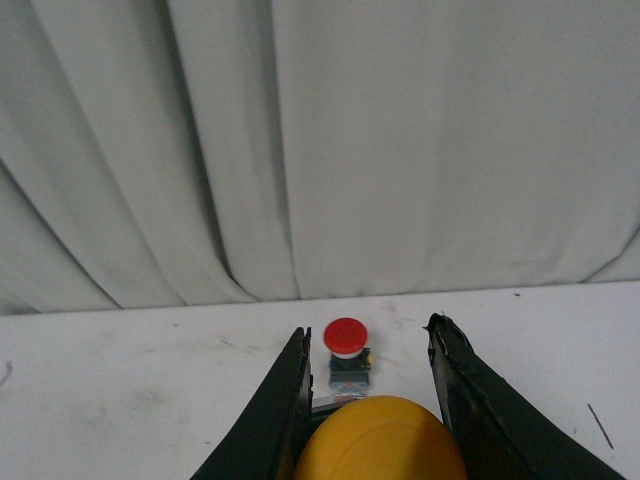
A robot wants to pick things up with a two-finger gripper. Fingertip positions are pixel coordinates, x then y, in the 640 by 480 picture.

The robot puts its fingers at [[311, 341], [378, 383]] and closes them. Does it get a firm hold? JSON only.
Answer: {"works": true}

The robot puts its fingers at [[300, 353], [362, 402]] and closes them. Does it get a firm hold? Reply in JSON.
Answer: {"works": false, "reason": "slips"}

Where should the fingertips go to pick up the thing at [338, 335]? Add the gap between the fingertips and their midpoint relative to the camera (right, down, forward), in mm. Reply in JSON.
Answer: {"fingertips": [[315, 354], [379, 353]], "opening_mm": 57, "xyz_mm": [24, 97, 353]}

